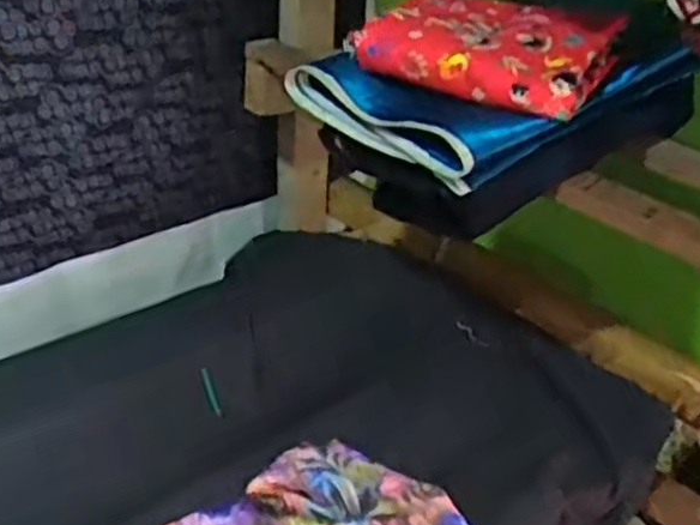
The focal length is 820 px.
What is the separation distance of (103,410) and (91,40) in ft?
1.329

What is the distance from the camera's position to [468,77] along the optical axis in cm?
69.1

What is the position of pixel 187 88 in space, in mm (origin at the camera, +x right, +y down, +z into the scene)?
(-200, -215, 1018)

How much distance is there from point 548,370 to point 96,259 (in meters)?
0.566

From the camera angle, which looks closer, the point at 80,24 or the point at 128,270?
the point at 80,24

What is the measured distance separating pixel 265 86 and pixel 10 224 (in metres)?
0.325

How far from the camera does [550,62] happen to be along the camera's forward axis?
69.0 centimetres

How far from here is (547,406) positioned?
2.509 ft

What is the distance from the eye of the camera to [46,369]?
78.1 cm

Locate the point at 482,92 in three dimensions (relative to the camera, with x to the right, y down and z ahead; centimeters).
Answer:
(11.0, -14.1, 68.5)

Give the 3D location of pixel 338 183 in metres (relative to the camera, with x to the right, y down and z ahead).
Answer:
(-0.015, -0.106, 1.113)

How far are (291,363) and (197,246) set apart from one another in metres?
0.381

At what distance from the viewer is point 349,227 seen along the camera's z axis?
113.5 cm

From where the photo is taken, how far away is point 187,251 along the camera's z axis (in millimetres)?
1125

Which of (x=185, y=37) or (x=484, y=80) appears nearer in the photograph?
(x=484, y=80)

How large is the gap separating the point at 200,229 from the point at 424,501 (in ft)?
2.141

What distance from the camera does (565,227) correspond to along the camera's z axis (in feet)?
3.729

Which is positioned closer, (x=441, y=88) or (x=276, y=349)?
(x=441, y=88)

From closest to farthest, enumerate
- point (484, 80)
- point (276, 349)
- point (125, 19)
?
1. point (484, 80)
2. point (276, 349)
3. point (125, 19)

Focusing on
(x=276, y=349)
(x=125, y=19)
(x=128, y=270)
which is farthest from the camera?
(x=128, y=270)

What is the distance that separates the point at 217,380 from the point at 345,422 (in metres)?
0.137

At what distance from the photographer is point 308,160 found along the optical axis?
1114 millimetres

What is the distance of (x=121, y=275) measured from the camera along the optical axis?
1.052 m
